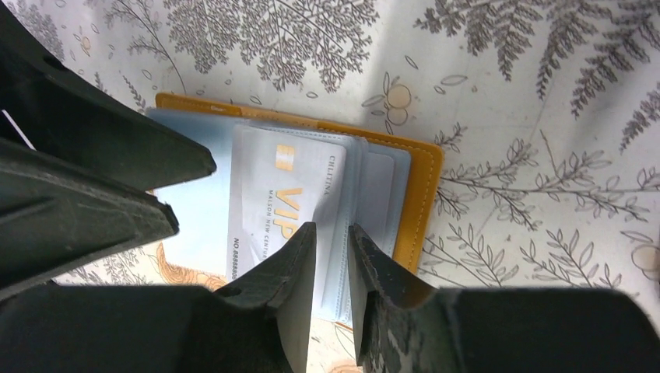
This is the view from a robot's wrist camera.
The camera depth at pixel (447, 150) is 135 mm.
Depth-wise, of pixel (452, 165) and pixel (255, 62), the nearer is pixel (452, 165).
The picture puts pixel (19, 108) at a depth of 141 mm.
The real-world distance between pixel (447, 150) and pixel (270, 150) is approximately 76 mm.
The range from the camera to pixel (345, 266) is 155 mm.
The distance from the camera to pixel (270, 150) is 152 mm.
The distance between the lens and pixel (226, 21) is 166 mm.
